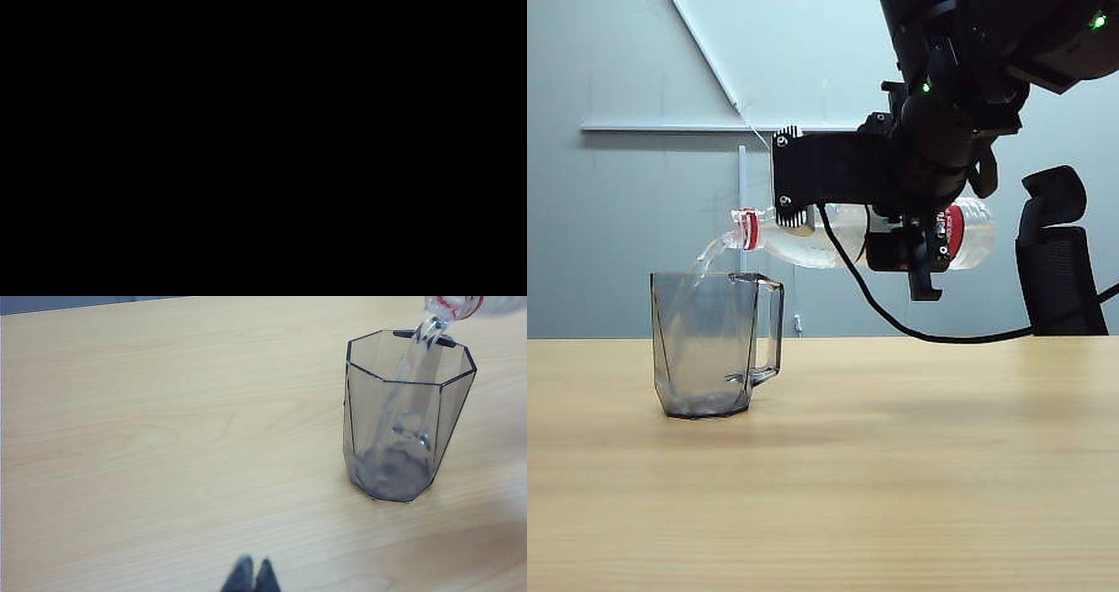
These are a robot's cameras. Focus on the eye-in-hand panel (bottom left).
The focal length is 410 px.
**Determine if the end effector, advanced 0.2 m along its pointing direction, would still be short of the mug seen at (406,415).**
No

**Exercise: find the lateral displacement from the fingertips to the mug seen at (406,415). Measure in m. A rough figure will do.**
right: 0.07

